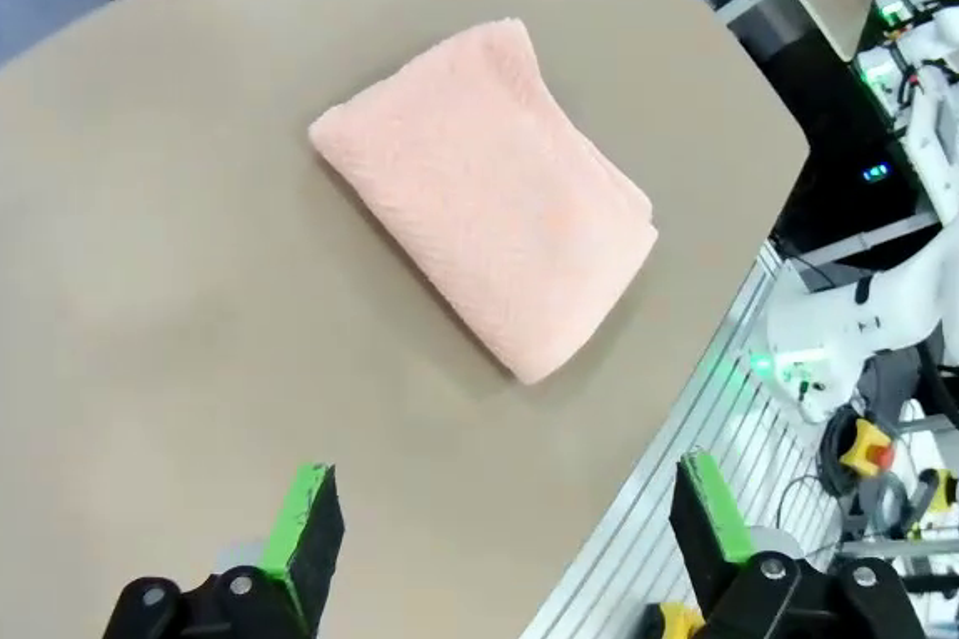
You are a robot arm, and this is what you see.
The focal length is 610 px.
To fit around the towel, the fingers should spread 24 centimetres.
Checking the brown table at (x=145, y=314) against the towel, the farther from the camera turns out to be the towel.
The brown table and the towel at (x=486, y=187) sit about 26 centimetres from each other.
